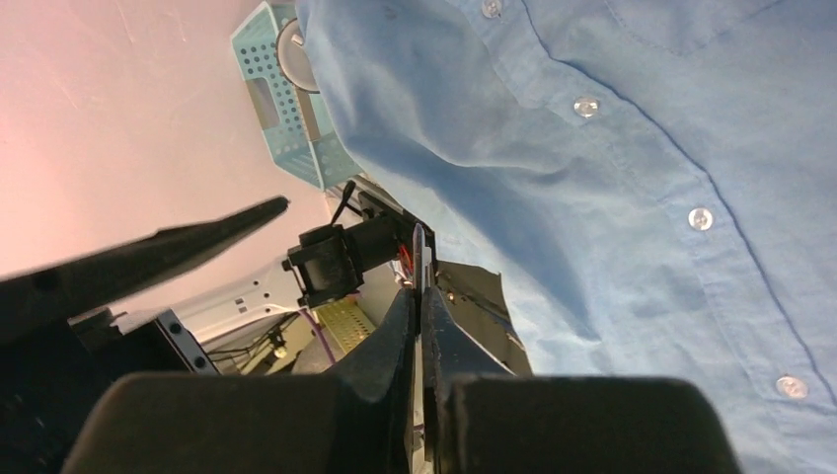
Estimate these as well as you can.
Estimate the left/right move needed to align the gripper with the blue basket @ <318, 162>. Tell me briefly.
0.119 meters to the left, approximately.

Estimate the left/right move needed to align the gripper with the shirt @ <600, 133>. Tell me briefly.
0.092 meters to the right, approximately.

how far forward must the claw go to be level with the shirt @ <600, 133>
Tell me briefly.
0.101 meters.

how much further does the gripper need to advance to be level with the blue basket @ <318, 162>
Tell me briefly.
It's 0.302 meters.

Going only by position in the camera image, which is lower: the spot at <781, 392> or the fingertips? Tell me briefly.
The spot at <781, 392> is lower in the camera image.

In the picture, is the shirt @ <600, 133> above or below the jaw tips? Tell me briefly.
In the picture, the shirt @ <600, 133> is above the jaw tips.

